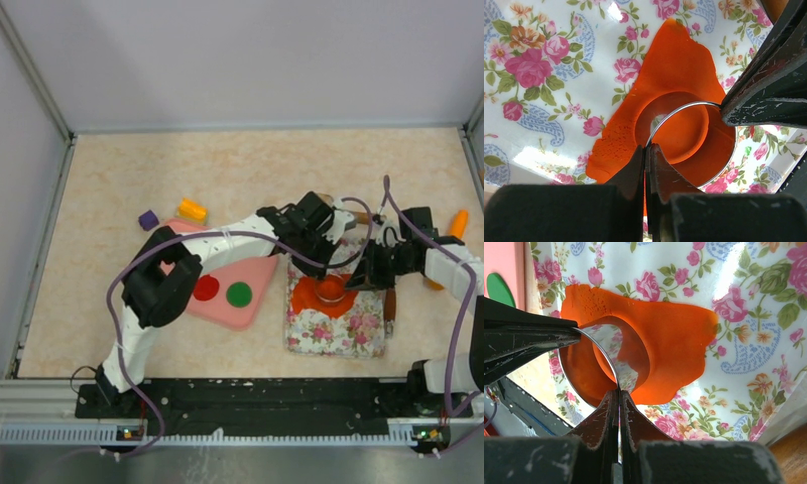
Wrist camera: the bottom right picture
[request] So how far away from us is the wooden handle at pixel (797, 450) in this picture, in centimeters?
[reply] Roughly 12.7 centimeters from the viewpoint.
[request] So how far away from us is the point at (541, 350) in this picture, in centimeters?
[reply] Roughly 14.8 centimeters from the viewpoint.
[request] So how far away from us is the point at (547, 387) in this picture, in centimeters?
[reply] Roughly 32.9 centimeters from the viewpoint.
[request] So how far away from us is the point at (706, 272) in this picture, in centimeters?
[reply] Roughly 12.6 centimeters from the viewpoint.
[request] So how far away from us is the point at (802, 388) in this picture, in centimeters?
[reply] Roughly 12.8 centimeters from the viewpoint.
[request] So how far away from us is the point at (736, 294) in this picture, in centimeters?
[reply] Roughly 12.3 centimeters from the viewpoint.
